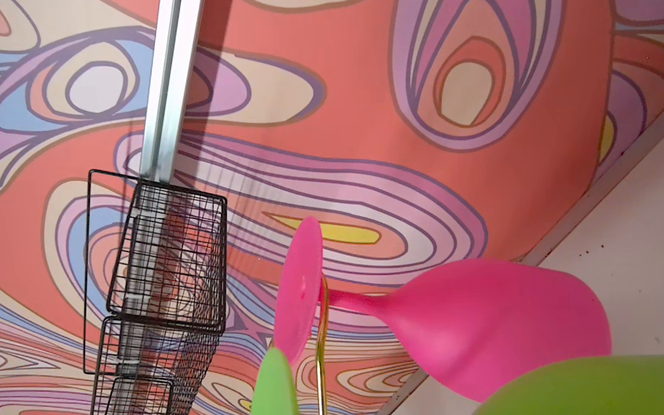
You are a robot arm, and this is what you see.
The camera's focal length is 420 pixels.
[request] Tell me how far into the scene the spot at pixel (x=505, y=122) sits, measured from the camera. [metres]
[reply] 0.446 m
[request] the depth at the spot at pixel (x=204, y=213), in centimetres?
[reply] 49.1 cm
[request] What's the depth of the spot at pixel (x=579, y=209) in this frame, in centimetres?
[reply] 49.7 cm
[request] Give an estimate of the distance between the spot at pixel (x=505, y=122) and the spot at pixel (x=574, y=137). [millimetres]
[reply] 80 mm
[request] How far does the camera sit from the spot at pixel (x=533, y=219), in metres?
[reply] 0.532 m
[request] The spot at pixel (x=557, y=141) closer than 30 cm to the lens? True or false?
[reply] False
